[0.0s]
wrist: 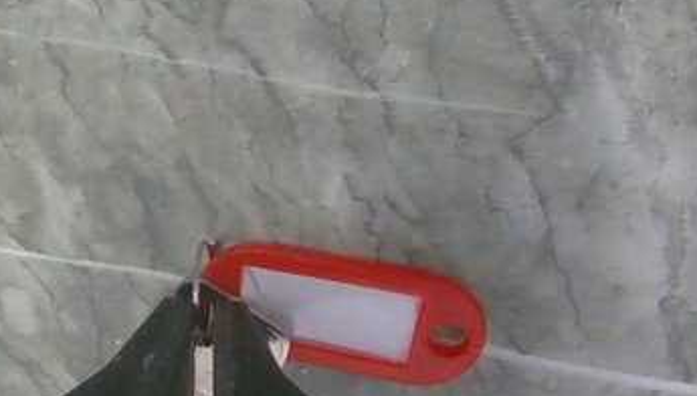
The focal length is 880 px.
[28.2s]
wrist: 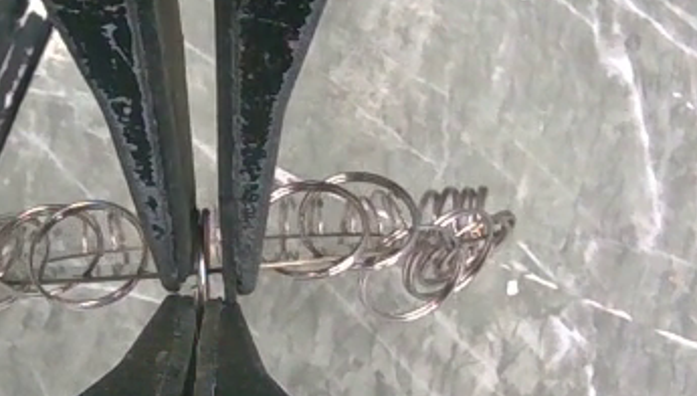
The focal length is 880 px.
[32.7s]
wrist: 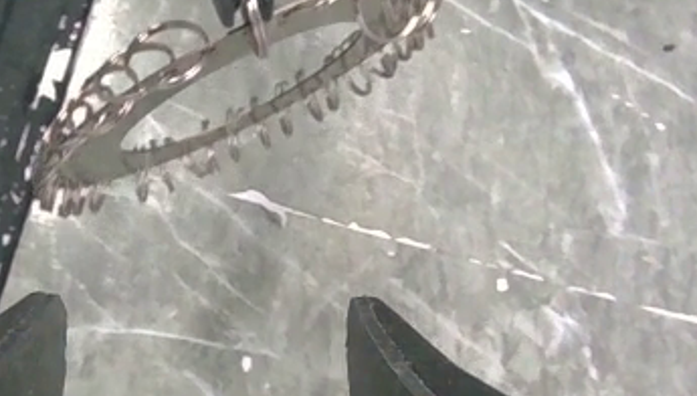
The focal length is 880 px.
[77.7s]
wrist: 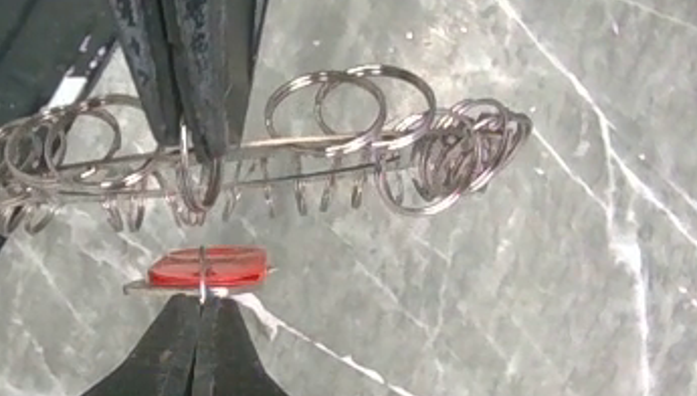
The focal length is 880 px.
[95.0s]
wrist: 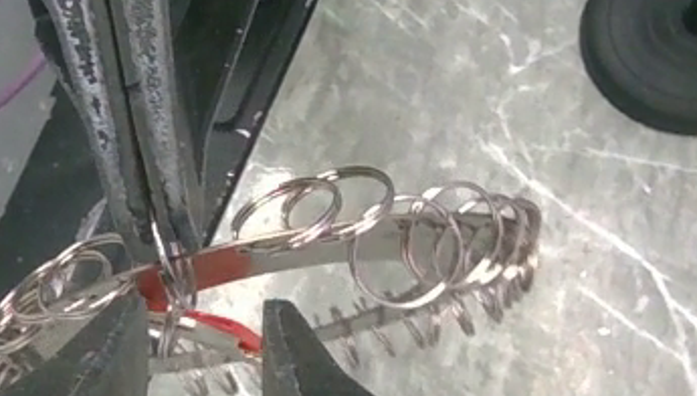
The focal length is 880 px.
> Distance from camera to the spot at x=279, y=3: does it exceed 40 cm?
yes
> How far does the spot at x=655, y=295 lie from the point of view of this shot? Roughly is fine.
46 cm
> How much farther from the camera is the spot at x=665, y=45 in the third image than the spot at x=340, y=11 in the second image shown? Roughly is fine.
9 cm
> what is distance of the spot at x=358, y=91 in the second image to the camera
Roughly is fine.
43 cm
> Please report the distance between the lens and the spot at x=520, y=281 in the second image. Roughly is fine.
45 cm
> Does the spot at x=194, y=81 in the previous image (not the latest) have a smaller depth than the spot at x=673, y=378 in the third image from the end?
yes
